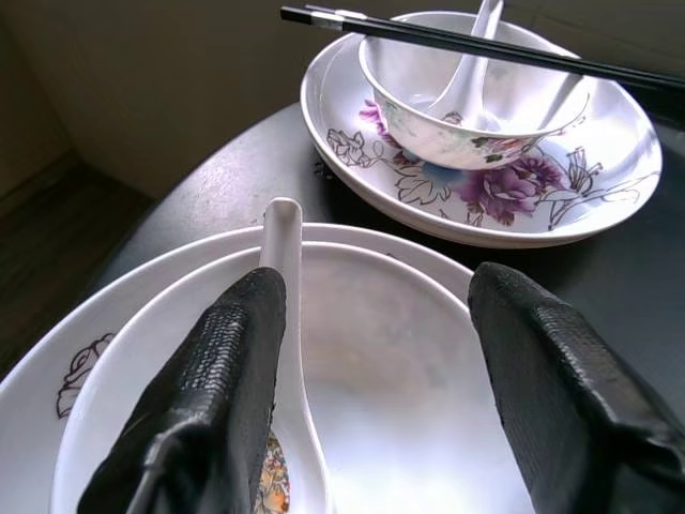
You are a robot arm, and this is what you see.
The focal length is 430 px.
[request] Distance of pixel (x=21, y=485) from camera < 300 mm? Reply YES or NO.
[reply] YES.
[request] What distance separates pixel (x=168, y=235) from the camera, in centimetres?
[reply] 22.8 cm.
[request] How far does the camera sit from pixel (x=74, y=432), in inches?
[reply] 4.4 in.
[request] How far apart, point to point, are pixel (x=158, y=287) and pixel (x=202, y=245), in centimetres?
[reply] 2.4 cm.
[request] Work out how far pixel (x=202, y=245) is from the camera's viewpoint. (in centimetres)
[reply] 17.6 cm.
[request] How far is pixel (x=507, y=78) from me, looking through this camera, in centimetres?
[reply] 27.4 cm.
